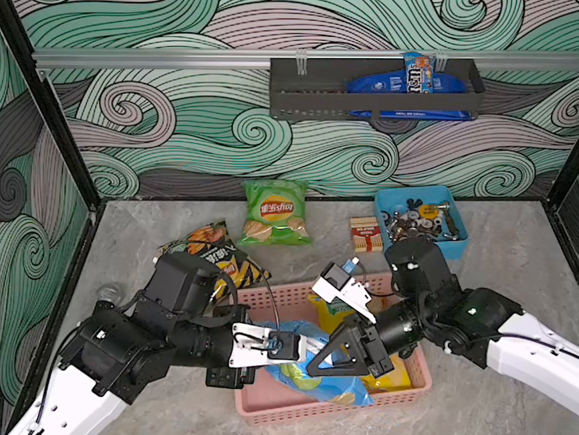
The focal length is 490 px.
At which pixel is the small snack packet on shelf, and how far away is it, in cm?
(419, 66), 92.5 cm
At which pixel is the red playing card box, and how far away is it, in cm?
(367, 237), 113.5 cm
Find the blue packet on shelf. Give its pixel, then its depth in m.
(385, 81), 0.949 m
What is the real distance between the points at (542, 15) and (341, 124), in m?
0.445
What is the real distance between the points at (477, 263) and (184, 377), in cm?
68.3
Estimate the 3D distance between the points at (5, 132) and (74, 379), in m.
0.679
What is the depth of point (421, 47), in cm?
97.2
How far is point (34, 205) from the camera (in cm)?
102.1
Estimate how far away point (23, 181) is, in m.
0.983
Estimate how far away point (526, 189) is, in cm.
125.6
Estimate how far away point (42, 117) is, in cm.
105.5
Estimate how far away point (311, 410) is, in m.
0.849
